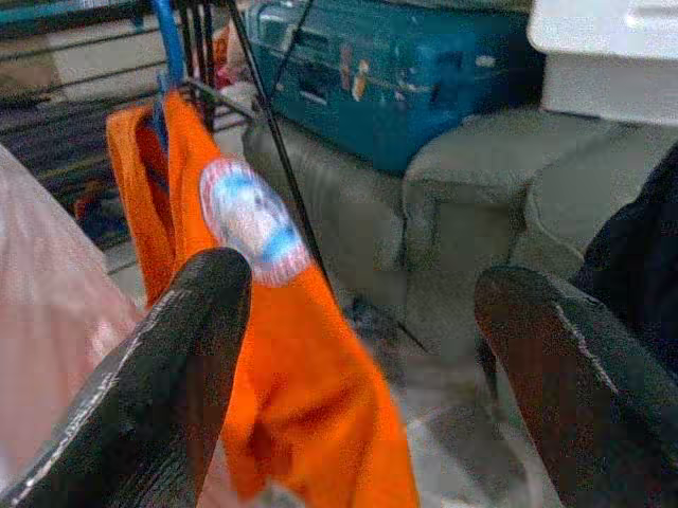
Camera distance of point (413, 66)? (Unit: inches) ~25.7 in
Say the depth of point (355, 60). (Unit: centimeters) ~72.5 cm
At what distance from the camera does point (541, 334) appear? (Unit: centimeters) ~7.6 cm
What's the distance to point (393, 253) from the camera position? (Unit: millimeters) ~815 mm
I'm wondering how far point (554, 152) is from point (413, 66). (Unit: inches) ~9.6 in
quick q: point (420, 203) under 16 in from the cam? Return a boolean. false
